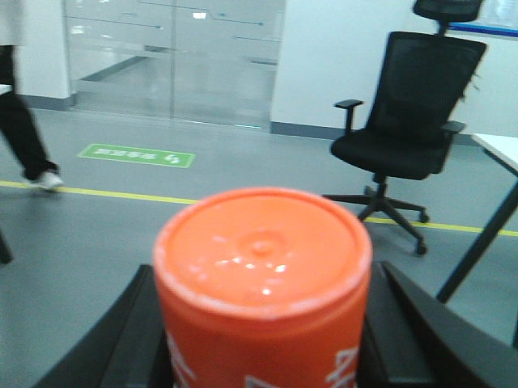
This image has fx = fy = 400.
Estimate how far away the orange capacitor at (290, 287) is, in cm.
7.6
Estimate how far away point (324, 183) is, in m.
2.605
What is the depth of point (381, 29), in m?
3.110
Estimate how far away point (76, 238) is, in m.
1.799
